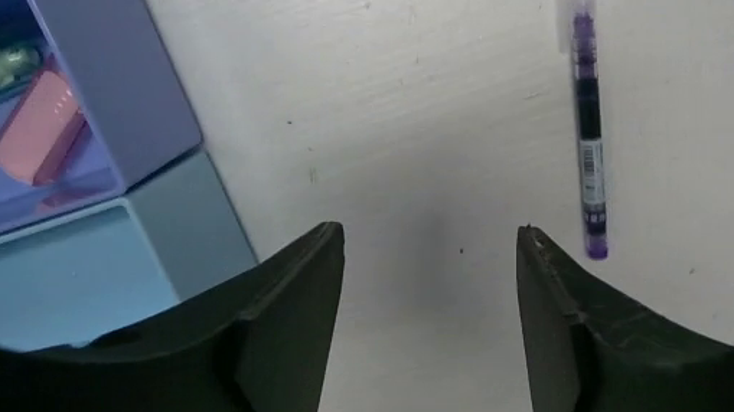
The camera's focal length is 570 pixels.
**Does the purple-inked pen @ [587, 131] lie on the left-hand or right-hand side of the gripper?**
Right

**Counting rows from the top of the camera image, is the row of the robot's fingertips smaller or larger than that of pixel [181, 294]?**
Smaller

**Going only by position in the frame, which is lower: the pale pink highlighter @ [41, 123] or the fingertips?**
The fingertips

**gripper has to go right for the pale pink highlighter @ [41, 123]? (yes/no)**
No

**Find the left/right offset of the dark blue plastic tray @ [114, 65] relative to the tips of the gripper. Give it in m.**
Left by 0.11 meters

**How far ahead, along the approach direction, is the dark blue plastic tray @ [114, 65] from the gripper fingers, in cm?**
Around 7 centimeters

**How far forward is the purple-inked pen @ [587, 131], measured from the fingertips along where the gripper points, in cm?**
Around 9 centimeters

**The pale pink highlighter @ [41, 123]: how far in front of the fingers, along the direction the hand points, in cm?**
Around 8 centimeters

